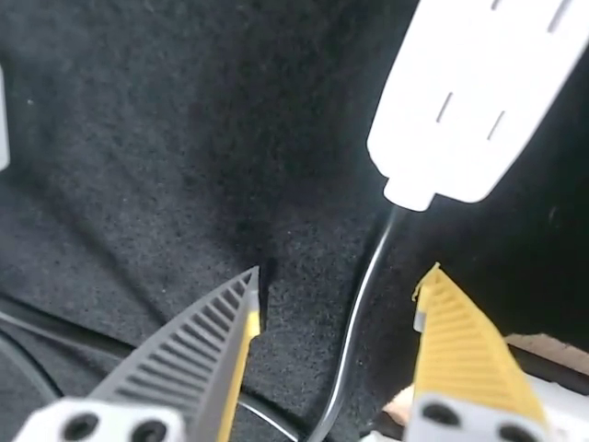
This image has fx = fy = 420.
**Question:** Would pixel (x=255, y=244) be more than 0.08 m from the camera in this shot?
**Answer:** Yep

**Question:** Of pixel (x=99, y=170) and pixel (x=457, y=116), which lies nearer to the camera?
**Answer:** Pixel (x=457, y=116)

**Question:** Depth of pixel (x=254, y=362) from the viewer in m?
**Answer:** 0.14 m

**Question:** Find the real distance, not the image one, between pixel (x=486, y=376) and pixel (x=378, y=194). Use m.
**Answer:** 0.05 m

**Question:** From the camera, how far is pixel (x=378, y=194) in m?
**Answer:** 0.12 m

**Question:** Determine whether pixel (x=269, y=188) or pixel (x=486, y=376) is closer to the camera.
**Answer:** Pixel (x=486, y=376)

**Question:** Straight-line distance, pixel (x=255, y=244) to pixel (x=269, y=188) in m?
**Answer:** 0.02 m

